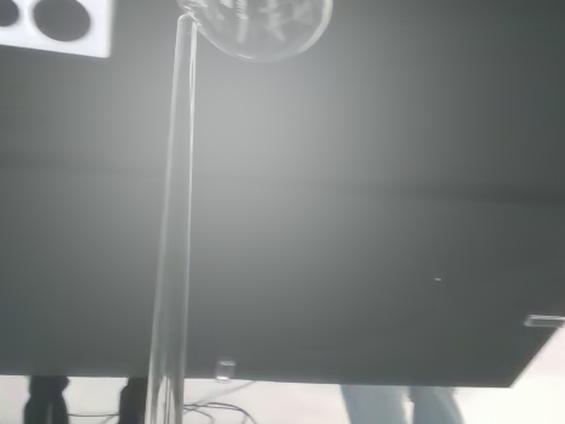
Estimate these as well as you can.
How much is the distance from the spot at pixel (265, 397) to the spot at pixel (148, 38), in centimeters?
Best guess: 225.0 cm.

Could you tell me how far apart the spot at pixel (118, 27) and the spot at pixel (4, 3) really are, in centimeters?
Around 11.7 cm.

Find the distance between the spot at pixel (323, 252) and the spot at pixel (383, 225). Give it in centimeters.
I'd say 6.2 cm.

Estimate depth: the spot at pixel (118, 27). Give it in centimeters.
About 48.1 cm.

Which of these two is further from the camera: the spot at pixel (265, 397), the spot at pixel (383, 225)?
It's the spot at pixel (265, 397).

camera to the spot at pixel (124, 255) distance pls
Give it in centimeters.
Around 67.2 cm.

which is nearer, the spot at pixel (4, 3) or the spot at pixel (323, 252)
Looks like the spot at pixel (4, 3).

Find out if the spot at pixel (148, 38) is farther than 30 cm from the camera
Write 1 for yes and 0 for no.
1

